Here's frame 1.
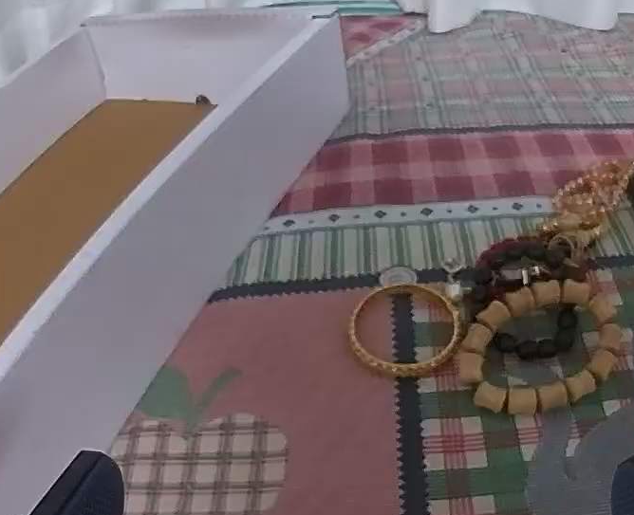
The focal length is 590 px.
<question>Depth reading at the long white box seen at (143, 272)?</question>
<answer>about 31.1 centimetres</answer>
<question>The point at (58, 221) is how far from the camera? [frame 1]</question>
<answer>about 47.0 centimetres</answer>
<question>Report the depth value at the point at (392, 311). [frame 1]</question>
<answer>about 34.7 centimetres</answer>
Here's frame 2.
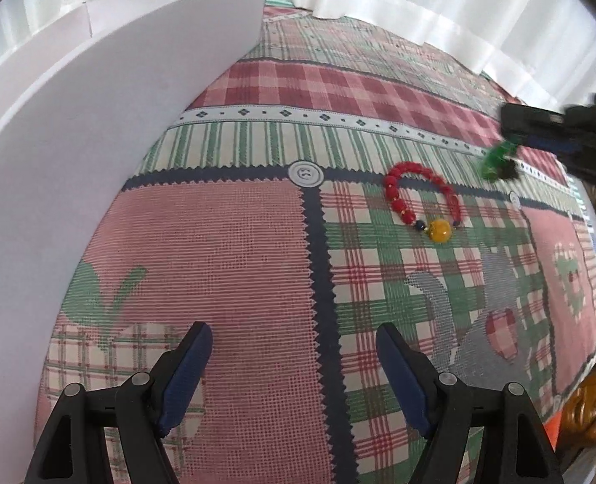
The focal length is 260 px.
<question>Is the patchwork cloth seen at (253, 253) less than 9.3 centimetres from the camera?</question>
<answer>no</answer>
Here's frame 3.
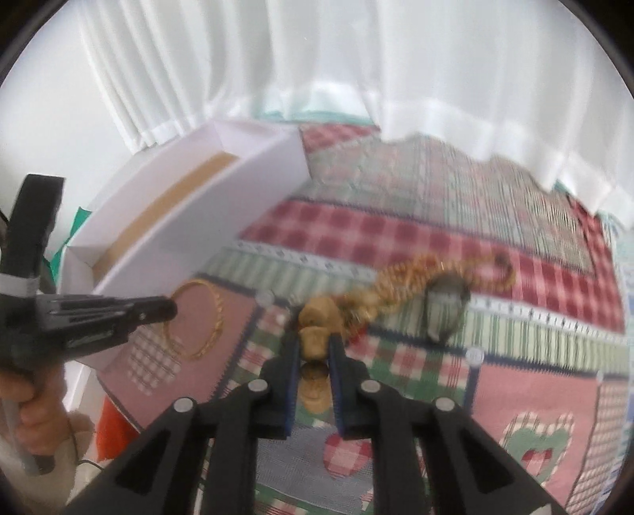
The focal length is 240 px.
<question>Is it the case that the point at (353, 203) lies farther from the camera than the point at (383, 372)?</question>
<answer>yes</answer>
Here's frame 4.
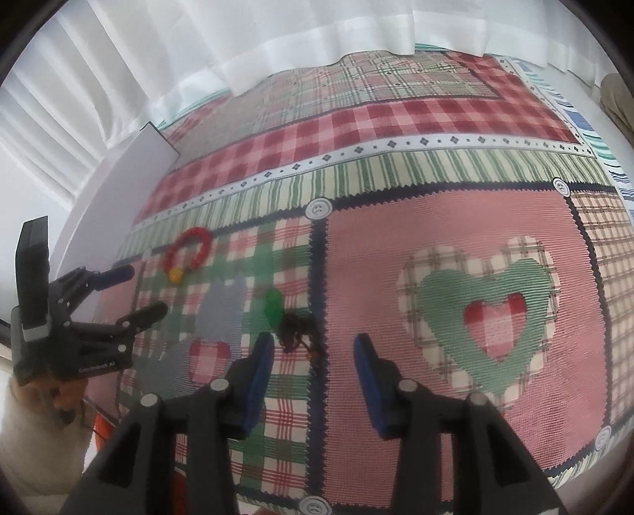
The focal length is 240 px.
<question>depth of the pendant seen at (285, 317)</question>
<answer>about 17.0 centimetres</answer>
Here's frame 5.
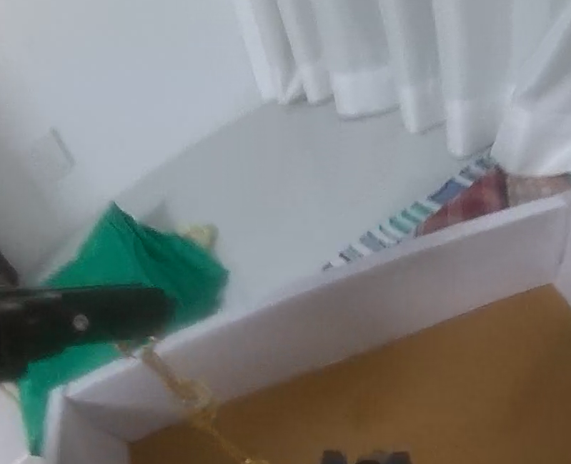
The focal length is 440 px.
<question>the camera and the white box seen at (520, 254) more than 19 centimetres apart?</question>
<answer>yes</answer>
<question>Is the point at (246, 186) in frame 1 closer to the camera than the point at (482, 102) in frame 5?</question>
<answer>yes</answer>
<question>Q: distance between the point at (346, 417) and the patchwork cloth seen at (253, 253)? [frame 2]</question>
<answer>about 9.9 centimetres</answer>
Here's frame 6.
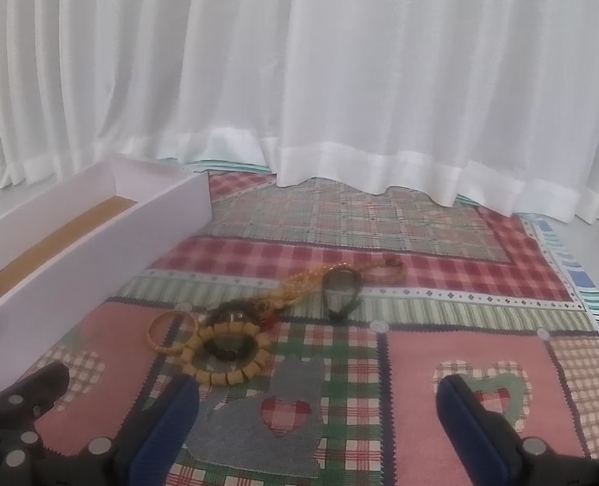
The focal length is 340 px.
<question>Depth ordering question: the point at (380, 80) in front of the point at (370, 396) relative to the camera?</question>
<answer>no</answer>
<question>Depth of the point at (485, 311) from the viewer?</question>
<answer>about 39.9 centimetres</answer>
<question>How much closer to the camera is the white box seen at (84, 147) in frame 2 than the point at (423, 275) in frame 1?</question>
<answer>27.0 centimetres</answer>
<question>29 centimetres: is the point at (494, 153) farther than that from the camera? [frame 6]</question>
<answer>yes</answer>
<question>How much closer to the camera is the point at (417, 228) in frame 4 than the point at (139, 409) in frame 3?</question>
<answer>5.6 centimetres</answer>
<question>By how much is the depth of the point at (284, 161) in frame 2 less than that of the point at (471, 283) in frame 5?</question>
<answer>16.7 centimetres</answer>
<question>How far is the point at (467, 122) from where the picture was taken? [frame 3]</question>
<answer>about 31.7 centimetres</answer>
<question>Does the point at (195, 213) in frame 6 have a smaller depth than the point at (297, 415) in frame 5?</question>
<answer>no</answer>
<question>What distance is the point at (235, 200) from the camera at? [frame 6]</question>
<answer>about 64.3 centimetres</answer>
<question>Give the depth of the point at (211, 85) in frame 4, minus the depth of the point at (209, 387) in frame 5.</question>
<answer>9.1 centimetres</answer>
